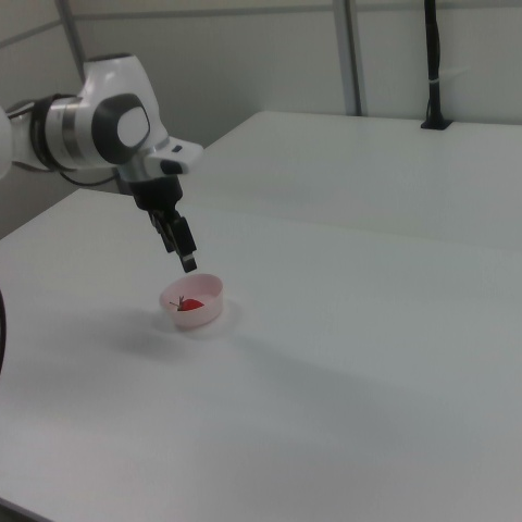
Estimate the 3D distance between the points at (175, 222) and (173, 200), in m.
0.040
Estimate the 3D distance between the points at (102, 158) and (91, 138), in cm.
3.0
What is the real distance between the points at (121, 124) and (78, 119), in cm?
5.3
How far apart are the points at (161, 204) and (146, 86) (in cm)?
18.2
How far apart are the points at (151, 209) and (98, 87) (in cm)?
21.0
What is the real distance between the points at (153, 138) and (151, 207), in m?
0.111
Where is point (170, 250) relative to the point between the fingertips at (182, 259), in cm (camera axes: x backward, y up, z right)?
-2.9, 1.5, -2.8
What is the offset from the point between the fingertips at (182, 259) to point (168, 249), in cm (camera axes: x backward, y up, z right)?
-2.6, 1.7, -3.1
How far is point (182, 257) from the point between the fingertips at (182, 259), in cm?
5.7
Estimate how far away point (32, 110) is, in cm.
89.8
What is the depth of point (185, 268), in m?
1.086
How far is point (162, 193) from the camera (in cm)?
102.6
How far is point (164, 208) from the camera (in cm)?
103.8
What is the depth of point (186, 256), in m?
1.071
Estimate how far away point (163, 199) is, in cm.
103.1
